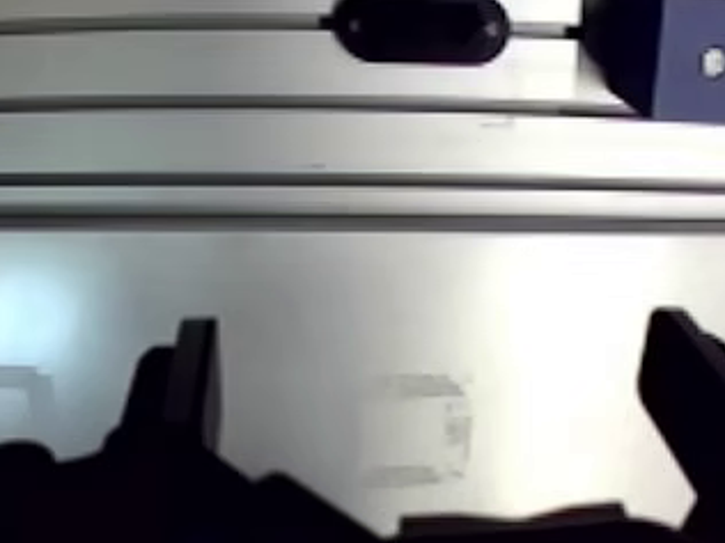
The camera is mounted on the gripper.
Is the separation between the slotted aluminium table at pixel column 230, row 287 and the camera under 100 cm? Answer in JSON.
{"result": true}
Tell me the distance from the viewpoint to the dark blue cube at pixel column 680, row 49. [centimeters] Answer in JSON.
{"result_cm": 46.5}
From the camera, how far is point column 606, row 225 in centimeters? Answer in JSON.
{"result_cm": 58.3}
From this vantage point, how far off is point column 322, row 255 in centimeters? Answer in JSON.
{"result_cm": 56.2}
